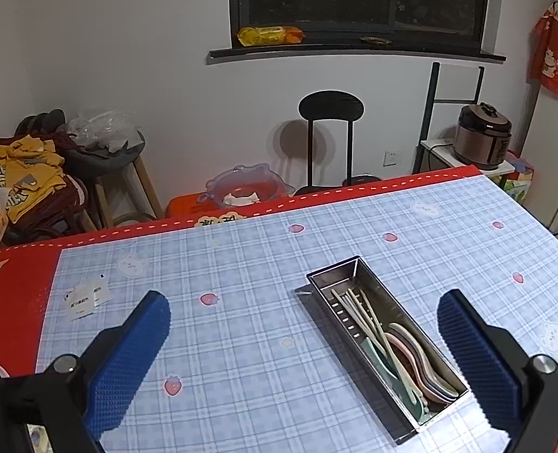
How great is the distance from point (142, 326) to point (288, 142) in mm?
1407

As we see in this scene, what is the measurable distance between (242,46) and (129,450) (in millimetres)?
1258

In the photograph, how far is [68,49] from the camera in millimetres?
941

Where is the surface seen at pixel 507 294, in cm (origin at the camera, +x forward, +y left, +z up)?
(48.6, -39.8, -12.9)

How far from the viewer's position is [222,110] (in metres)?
1.27

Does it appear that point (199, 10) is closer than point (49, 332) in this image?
No

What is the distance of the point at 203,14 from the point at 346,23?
630mm

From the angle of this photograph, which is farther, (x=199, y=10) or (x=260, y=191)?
(x=260, y=191)

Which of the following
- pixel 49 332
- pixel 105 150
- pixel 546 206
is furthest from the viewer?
pixel 546 206

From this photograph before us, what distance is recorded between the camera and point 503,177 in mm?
1474

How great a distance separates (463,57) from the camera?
1.35m

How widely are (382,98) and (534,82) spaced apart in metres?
1.18

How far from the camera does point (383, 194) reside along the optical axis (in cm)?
73.0

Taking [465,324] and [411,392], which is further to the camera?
[411,392]

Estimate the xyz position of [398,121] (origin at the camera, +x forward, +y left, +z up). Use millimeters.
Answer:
(1524, -586, 514)

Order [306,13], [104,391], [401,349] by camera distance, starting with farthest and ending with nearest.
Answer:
[306,13] → [401,349] → [104,391]

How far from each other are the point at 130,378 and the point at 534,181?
2282mm

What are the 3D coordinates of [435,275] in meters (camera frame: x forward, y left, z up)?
(0.540, -0.272, -0.090)

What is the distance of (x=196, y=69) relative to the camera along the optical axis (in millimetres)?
1145

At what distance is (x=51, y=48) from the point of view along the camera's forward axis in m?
0.91

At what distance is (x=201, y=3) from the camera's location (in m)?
1.00

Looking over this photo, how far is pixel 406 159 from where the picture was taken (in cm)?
169.0

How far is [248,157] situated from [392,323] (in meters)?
1.10
